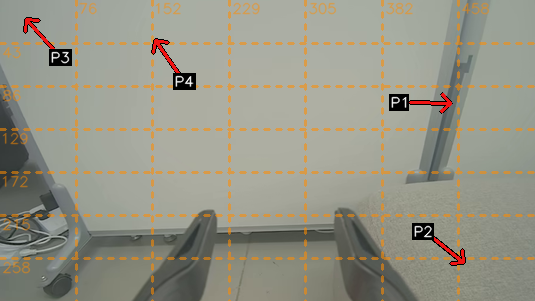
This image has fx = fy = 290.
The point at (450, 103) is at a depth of 66 cm.
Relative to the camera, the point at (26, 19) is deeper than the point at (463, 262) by 34 cm.
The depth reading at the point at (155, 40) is 63 cm.
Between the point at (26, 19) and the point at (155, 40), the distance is 27 cm.
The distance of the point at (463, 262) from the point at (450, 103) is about 48 cm.
